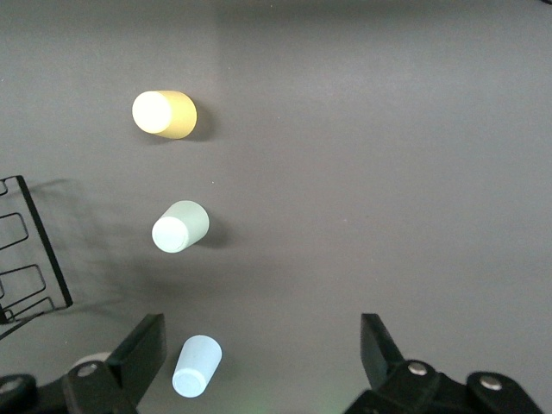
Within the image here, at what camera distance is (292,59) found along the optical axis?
514 mm

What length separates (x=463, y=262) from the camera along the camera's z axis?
1.887ft

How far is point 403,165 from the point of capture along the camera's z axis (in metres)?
0.54

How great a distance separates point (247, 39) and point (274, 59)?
52mm

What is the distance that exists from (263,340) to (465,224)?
413 mm

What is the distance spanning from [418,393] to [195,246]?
529mm

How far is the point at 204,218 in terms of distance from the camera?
56.3 centimetres

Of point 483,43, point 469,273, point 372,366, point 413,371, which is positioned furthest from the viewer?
point 469,273

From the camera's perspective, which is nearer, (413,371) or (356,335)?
(413,371)

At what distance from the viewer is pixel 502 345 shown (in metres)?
0.61

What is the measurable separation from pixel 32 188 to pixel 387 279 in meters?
0.64

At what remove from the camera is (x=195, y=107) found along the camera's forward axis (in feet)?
1.76

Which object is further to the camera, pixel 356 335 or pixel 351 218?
pixel 356 335

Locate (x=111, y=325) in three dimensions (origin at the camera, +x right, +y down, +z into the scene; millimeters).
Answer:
(-317, 223, 630)

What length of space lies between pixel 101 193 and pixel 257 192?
0.27 m

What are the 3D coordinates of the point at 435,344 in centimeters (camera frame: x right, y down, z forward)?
(29.2, 25.2, 61.2)

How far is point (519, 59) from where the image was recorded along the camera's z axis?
1.642 feet

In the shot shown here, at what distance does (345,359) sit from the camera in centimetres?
62.6

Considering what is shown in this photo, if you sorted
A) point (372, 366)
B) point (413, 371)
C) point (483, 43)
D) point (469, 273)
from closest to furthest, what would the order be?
point (413, 371) < point (372, 366) < point (483, 43) < point (469, 273)

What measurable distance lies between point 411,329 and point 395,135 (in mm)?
350

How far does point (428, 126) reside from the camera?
52.7 centimetres

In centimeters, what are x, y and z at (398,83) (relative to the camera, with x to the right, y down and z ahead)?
(18.7, -19.4, 51.5)
